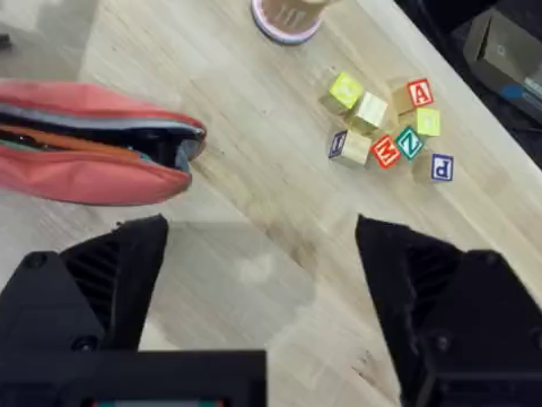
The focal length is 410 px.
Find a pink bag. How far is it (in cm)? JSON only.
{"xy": [66, 141], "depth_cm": 31.8}
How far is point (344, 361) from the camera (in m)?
0.448
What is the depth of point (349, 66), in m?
0.470
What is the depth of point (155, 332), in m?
0.392
